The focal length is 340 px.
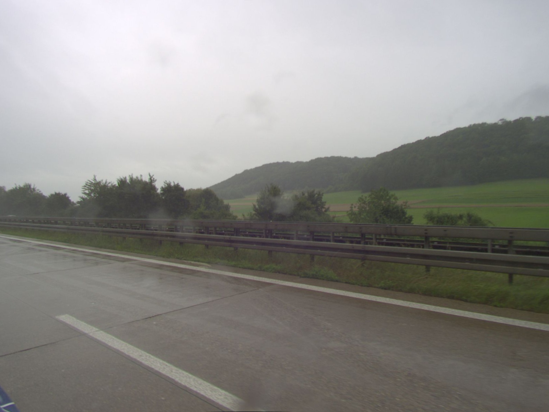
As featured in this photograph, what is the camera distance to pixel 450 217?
1178 inches

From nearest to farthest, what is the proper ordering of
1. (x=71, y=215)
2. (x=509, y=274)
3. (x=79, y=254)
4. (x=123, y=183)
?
(x=509, y=274)
(x=79, y=254)
(x=123, y=183)
(x=71, y=215)

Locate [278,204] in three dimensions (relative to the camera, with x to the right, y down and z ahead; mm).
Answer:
(417, -147, 40691)

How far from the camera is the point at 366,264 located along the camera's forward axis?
7352 mm

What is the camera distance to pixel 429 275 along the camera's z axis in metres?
6.80

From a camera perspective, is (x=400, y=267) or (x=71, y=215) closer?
(x=400, y=267)

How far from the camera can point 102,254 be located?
12721 millimetres

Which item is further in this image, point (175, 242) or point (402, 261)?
point (175, 242)

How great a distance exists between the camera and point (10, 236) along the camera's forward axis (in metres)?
21.7

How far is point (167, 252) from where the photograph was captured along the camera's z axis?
11291 millimetres

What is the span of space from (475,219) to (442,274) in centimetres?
2449

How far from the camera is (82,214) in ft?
230

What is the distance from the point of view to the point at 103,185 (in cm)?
6488

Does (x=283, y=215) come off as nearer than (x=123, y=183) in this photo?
Yes

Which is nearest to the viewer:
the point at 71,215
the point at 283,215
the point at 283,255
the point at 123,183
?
the point at 283,255

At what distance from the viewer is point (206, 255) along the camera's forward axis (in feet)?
34.8

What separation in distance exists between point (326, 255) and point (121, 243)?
373 inches

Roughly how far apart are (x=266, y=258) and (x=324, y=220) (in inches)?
1094

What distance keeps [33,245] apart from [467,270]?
1808 centimetres

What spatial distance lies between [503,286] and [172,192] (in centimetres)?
5023

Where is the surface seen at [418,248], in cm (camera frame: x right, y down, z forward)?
(376, 107, 928)

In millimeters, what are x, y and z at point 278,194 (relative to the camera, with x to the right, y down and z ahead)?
(446, -1377, 41576)

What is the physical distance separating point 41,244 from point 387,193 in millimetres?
51701
